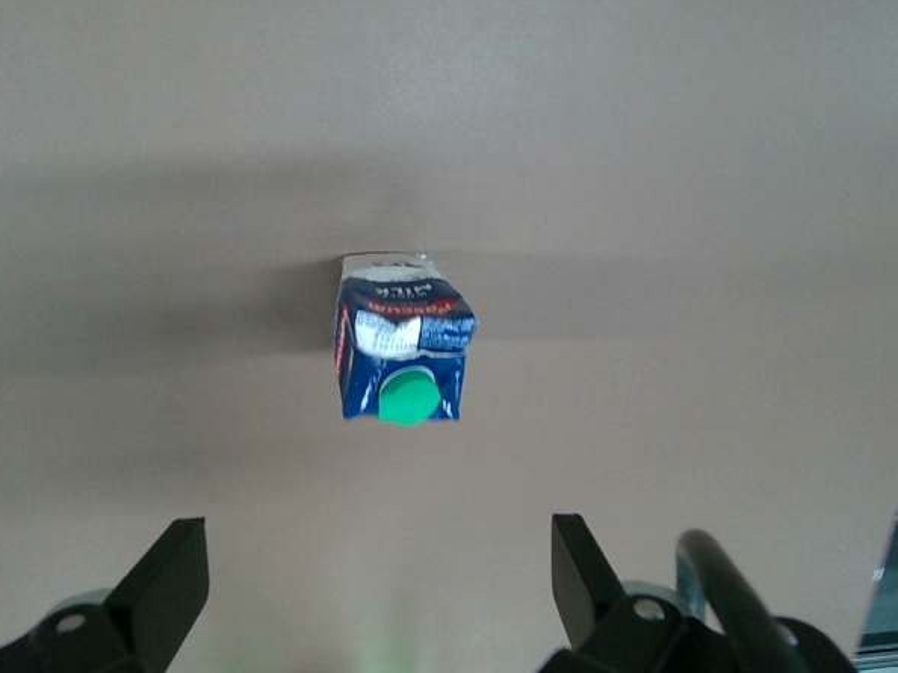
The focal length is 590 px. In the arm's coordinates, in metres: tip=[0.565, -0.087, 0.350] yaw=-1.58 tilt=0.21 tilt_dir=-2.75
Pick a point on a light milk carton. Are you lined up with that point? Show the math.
Light milk carton: pixel (402, 347)
Spot straight below the gripper: (370, 341)
Error right in the picture ~ 0.017 m
Error up in the picture ~ -0.004 m
Picture right, in the arm's axes = (cos(yaw), sin(yaw)) = (cos(-1.58), sin(-1.58)) = (-0.009, -1.000)
Picture up, in the arm's axes = (-sin(yaw), cos(yaw)) = (1.000, -0.009)
Move = error right * picture right + error up * picture up = 0.017 * (-0.009, -1.000) + (-0.004) * (1.000, -0.009) = (-0.004, -0.017) m
Goal = tip + move = (0.565, -0.087) + (-0.004, -0.017) = (0.561, -0.104) m
Length of the move = sqrt((-0.004)**2 + (-0.017)**2) = 0.017 m
Lined up (within 0.02 m)? 0.017 < 0.02, so yes
